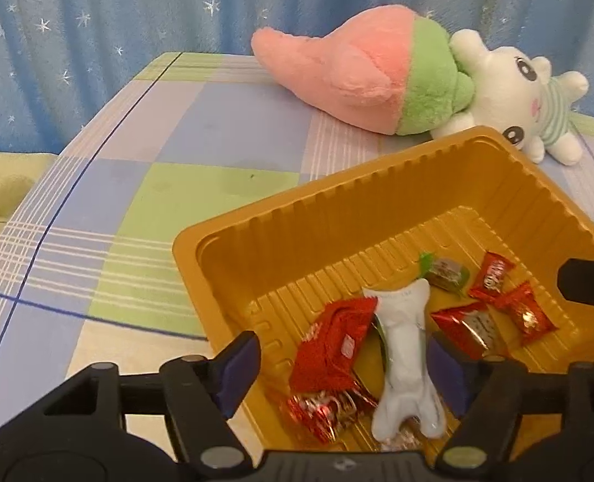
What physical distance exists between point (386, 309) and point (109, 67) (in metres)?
0.689

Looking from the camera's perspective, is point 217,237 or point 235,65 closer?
point 217,237

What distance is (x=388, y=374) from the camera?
0.233 meters

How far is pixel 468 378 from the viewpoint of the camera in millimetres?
98

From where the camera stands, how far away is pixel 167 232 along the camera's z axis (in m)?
0.337

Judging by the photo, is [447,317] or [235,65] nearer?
[447,317]

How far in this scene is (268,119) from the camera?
44.8cm

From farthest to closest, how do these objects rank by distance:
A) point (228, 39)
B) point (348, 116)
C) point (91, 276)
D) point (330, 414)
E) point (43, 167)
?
point (43, 167)
point (228, 39)
point (348, 116)
point (91, 276)
point (330, 414)

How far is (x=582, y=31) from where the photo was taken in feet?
1.551

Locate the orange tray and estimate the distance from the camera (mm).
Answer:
[222,243], 255 mm

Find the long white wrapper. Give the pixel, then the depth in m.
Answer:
(404, 358), 0.237 m

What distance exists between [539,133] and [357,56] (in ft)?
0.743

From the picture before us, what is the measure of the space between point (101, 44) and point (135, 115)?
32.2 cm

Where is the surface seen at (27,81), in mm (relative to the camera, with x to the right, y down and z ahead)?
(-621, -354, 741)

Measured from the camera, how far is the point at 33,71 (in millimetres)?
653

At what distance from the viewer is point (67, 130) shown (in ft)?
2.506

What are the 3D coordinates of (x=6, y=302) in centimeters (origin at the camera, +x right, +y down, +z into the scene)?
(-25.0, 5.1, 28.7)

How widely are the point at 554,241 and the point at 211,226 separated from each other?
0.834 ft

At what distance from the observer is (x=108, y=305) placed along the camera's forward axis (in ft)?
0.954

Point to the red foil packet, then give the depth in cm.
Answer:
[335,348], 23.9 cm
